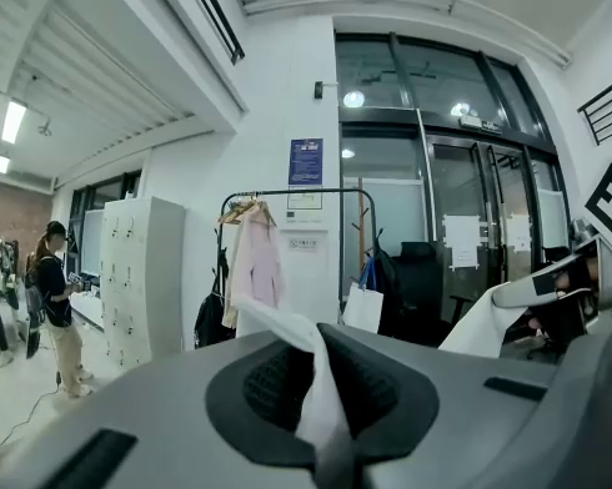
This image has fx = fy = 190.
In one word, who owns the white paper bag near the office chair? Unknown
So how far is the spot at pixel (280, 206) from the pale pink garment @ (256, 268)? approximately 0.71 meters
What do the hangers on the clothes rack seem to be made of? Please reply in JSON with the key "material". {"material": "wood"}
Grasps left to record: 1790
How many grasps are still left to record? There are 1790 grasps left to record.
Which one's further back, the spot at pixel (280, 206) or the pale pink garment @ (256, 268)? the spot at pixel (280, 206)
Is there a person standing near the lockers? Yes, there is.
